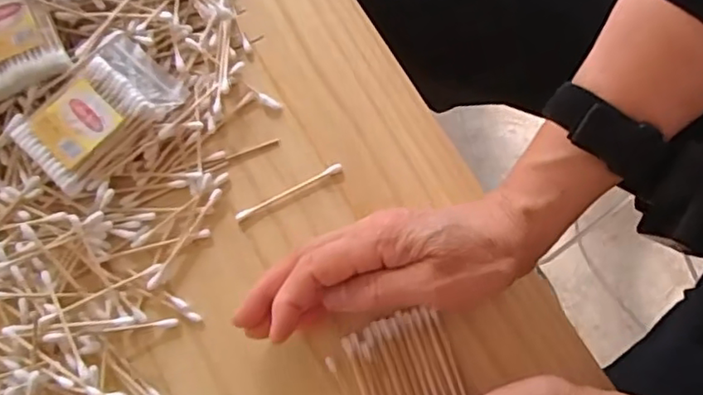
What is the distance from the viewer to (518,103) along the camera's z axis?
499mm

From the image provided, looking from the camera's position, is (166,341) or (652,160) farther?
(166,341)

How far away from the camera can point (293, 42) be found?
41.4cm

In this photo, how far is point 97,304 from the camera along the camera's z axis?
0.357 m

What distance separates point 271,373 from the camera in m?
0.352

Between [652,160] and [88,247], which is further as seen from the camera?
[88,247]

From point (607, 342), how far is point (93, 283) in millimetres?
685

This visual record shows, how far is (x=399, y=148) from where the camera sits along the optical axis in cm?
39.2

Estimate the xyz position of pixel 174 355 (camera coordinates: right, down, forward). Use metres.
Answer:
(-0.101, 0.091, 0.356)

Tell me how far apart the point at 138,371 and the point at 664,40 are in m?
0.320

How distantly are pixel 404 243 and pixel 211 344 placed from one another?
0.136 m

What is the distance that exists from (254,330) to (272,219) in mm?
73

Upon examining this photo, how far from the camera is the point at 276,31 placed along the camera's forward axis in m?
0.417

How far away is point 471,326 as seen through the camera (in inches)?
13.85

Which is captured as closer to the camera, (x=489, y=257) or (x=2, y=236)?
(x=489, y=257)

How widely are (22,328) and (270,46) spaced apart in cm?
22.6

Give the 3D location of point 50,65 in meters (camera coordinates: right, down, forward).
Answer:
(-0.180, -0.079, 0.378)

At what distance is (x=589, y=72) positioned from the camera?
0.986 feet

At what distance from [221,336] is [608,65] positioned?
0.253 meters

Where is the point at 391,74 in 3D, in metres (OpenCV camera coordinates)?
(0.027, -0.081, 0.409)

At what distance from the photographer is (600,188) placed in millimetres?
309
